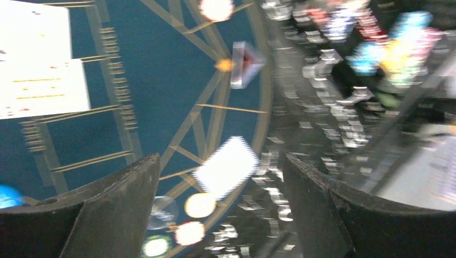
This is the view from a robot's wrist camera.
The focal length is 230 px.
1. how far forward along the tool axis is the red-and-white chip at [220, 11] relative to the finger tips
27.1 cm
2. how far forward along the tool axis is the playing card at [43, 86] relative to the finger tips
13.2 cm
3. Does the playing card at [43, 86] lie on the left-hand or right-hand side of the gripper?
left
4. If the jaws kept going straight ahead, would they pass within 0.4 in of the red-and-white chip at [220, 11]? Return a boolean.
false
